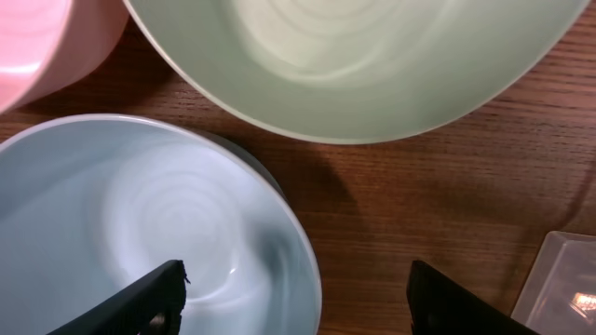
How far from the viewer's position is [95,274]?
0.141m

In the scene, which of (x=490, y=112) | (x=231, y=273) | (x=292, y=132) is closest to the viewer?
(x=292, y=132)

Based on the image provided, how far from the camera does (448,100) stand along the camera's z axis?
0.083m

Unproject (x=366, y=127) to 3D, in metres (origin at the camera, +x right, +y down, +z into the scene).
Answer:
(0.019, -0.011, 0.085)

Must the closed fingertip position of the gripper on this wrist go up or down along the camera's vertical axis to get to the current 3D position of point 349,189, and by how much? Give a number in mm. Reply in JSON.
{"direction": "up", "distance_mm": 24}

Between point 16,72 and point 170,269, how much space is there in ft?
0.365

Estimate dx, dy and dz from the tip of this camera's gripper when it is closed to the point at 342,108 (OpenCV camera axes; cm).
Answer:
(1.6, -5.4, 0.7)

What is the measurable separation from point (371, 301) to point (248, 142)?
0.101 m

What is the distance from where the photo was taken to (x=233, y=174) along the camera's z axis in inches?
5.23

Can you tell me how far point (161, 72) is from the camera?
12.2 cm

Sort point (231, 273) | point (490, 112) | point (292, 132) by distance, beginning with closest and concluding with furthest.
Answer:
point (292, 132), point (490, 112), point (231, 273)

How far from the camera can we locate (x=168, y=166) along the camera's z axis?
0.436 feet

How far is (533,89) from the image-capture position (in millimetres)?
119

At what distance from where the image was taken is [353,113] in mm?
97

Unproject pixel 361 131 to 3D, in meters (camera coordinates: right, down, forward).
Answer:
(0.017, -0.010, 0.083)

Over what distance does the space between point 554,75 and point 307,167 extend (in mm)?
104

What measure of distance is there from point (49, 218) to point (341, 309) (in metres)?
0.137

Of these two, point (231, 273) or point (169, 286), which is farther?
point (231, 273)

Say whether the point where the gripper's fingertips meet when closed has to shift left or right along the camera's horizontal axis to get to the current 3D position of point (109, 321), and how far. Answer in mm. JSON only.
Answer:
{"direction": "left", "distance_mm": 37}

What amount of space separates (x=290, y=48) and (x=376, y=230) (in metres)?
0.088

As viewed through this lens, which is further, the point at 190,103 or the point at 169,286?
the point at 190,103

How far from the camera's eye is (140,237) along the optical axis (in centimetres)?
14.5

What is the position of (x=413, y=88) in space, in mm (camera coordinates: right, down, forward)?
(38, -26, 99)

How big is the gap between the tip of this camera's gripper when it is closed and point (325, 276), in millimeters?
59

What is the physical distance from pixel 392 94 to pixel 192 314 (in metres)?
0.142

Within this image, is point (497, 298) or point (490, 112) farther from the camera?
point (497, 298)

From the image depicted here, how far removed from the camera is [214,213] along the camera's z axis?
0.140 m
